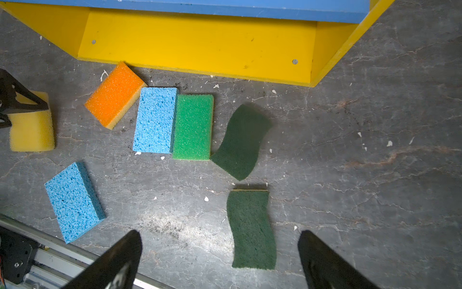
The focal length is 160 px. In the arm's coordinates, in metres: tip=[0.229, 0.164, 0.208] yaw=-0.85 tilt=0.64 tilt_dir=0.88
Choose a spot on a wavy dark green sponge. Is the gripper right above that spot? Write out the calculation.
Wavy dark green sponge: pixel (246, 204)
Where the gripper would land: (232, 195)
Error right in the image ≈ 0.023 m
Error up in the image ≈ -0.012 m
Image right, in the arm's axes = (cos(yaw), sin(yaw)) = (cos(-0.85), sin(-0.85)) = (0.660, -0.751)
Image up, in the arm's axes = (-sin(yaw), cos(yaw)) = (0.751, 0.660)
Move = error right × image right + error up × image up = 0.023 × (0.660, -0.751) + (-0.012) × (0.751, 0.660) = (0.006, -0.025) m
New position = tip + move = (0.229, 0.164) + (0.006, -0.025) = (0.235, 0.139) m
Distance to move = √(0.006² + (-0.025)²) = 0.026 m
Lined up (within 0.02 m)? 0.026 ≥ 0.02, so no
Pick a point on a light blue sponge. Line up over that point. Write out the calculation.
Light blue sponge: pixel (74, 201)
Where the gripper would land: (232, 195)
Error right in the image ≈ -0.299 m
Error up in the image ≈ -0.013 m
Image right, in the arm's axes = (cos(yaw), sin(yaw)) = (cos(-0.85), sin(-0.85)) = (0.660, -0.751)
Image up, in the arm's axes = (-sin(yaw), cos(yaw)) = (0.751, 0.660)
Move = error right × image right + error up × image up = -0.299 × (0.660, -0.751) + (-0.013) × (0.751, 0.660) = (-0.207, 0.216) m
New position = tip + move = (0.229, 0.164) + (-0.207, 0.216) = (0.022, 0.380) m
Distance to move = √((-0.207)² + 0.216²) = 0.299 m
Lined up already (within 0.02 m)? 0.299 ≥ 0.02, so no
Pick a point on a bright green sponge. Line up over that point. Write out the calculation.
Bright green sponge: pixel (195, 105)
Where the gripper would land: (232, 195)
Error right in the image ≈ -0.066 m
Error up in the image ≈ 0.150 m
Image right, in the arm's axes = (cos(yaw), sin(yaw)) = (cos(-0.85), sin(-0.85)) = (0.660, -0.751)
Image up, in the arm's axes = (-sin(yaw), cos(yaw)) = (0.751, 0.660)
Move = error right × image right + error up × image up = -0.066 × (0.660, -0.751) + 0.150 × (0.751, 0.660) = (0.069, 0.149) m
New position = tip + move = (0.229, 0.164) + (0.069, 0.149) = (0.298, 0.313) m
Distance to move = √(0.069² + 0.149²) = 0.164 m
Lined up already (within 0.02 m)? 0.164 ≥ 0.02, so no
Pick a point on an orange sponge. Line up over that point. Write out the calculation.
Orange sponge: pixel (116, 94)
Where the gripper would land: (232, 195)
Error right in the image ≈ -0.228 m
Error up in the image ≈ 0.180 m
Image right, in the arm's axes = (cos(yaw), sin(yaw)) = (cos(-0.85), sin(-0.85)) = (0.660, -0.751)
Image up, in the arm's axes = (-sin(yaw), cos(yaw)) = (0.751, 0.660)
Move = error right × image right + error up × image up = -0.228 × (0.660, -0.751) + 0.180 × (0.751, 0.660) = (-0.015, 0.290) m
New position = tip + move = (0.229, 0.164) + (-0.015, 0.290) = (0.214, 0.454) m
Distance to move = √((-0.015)² + 0.290²) = 0.290 m
Lined up already (within 0.02 m)? 0.290 ≥ 0.02, so no
